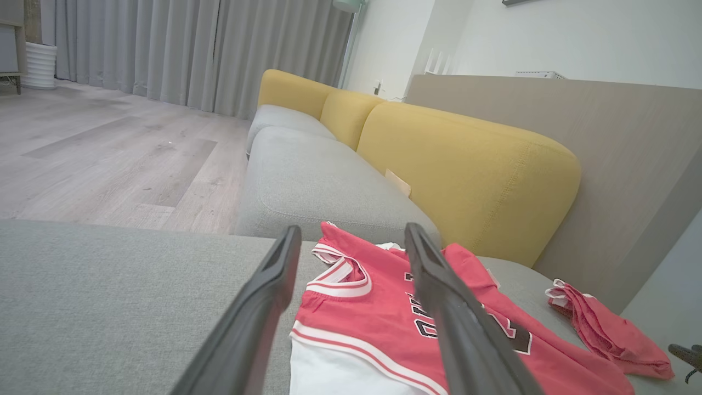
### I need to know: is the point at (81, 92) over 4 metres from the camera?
no

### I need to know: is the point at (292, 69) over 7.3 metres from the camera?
no

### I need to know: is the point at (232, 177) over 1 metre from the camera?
yes

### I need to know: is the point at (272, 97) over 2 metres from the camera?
yes

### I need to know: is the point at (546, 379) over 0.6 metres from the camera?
no

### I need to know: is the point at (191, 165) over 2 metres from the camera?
no

